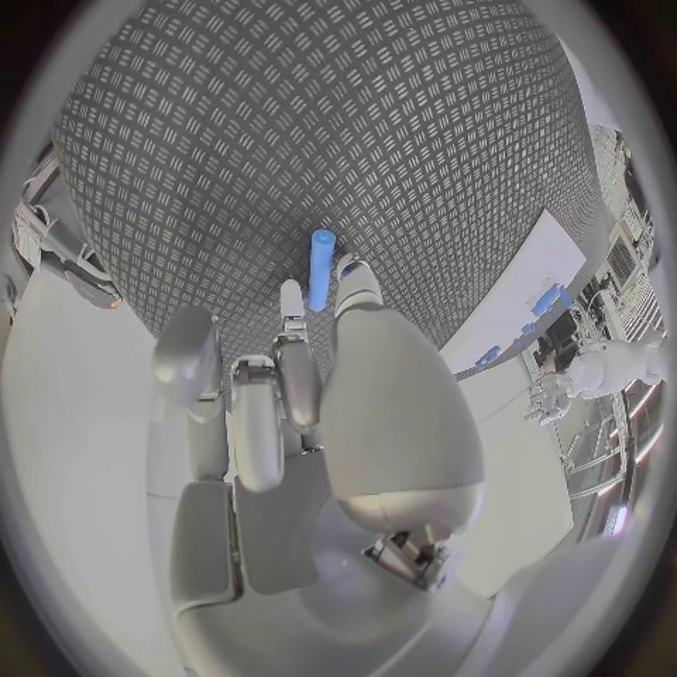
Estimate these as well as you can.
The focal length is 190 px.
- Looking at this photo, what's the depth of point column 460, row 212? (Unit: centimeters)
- The depth is 11 cm.
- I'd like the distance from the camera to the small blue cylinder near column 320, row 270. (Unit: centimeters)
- The small blue cylinder near column 320, row 270 sits about 12 cm away.
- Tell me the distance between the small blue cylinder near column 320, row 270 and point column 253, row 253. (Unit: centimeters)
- Around 5 cm, point to point.
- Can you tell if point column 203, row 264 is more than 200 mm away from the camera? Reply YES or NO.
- NO
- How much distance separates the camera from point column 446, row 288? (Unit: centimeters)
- I'd say 18 cm.
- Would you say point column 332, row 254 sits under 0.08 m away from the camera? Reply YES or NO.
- NO
